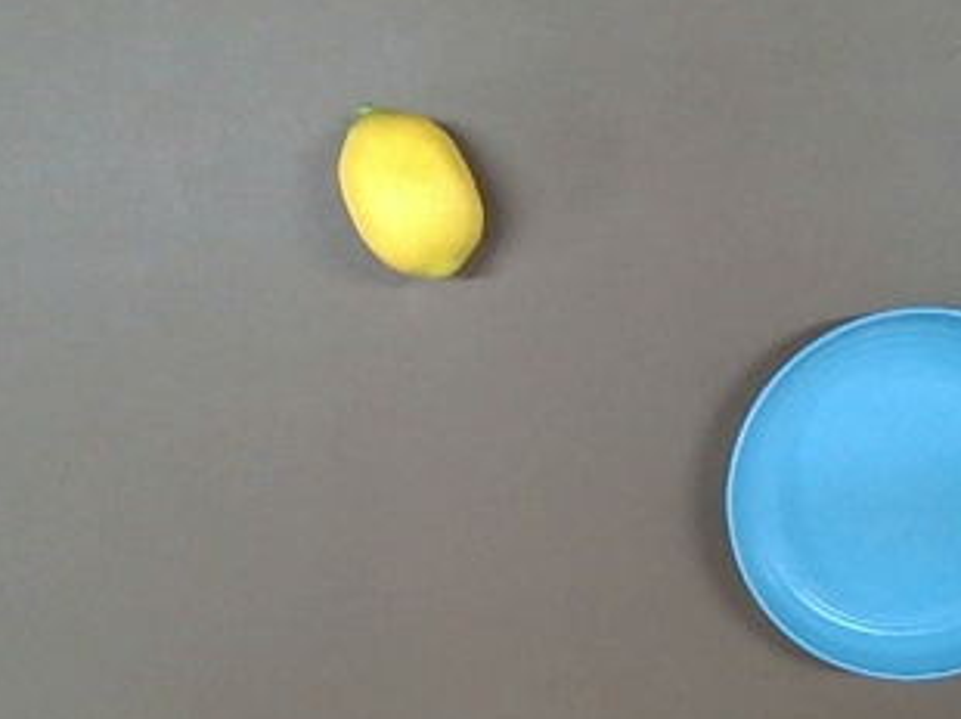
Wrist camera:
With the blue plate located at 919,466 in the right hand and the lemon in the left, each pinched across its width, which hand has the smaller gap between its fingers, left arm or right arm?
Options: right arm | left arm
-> left arm
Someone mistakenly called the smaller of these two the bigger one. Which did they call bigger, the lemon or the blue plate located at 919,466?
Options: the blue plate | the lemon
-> the lemon
